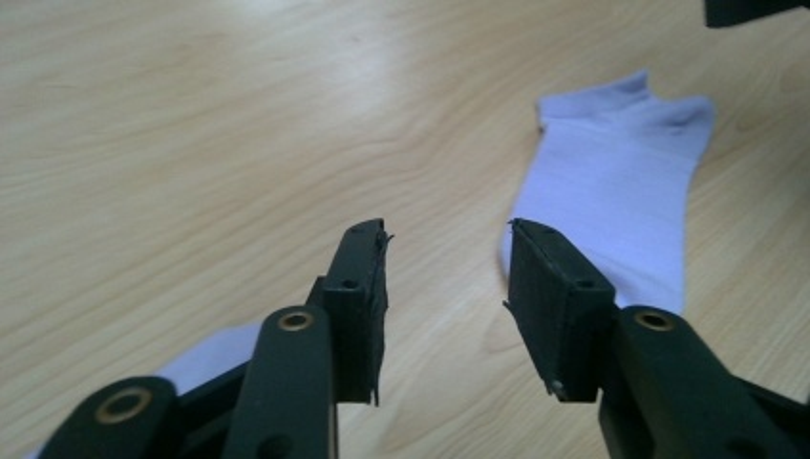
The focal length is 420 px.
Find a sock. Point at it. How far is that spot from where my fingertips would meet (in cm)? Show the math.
Where the fingertips would meet: at (442, 253), depth ≈ 11.2 cm
Sock: at (625, 138), depth ≈ 23.7 cm
Forward = object depth - fingertip depth = 23.7 - 11.2 = 12.5 cm
Right of the fingertips ≈ 11.8 cm
Down from the fingertips ≈ -5.9 cm
Straight-line distance = √(forward² + right² + down²) = √(12.5² + 11.8² + (-5.9)²) = 18.2 cm
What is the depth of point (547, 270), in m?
0.08
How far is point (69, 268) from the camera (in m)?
0.19
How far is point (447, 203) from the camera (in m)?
0.21
